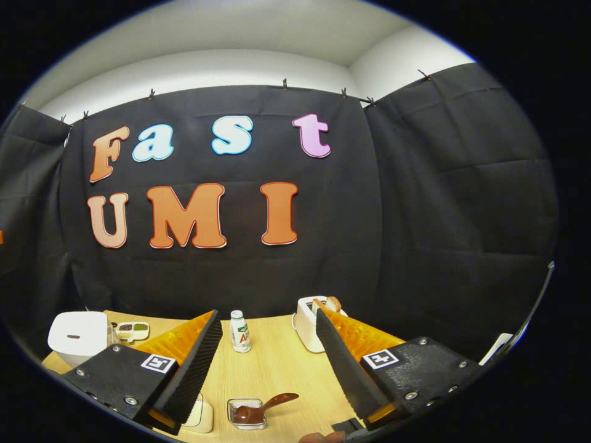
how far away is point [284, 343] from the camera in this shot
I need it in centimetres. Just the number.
56.0

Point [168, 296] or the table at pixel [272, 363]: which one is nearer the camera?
table at pixel [272, 363]

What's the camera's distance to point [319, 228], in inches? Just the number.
35.9

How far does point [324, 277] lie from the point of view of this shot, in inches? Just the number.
37.1

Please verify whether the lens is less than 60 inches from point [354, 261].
Yes.

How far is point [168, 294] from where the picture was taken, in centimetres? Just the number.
73.8

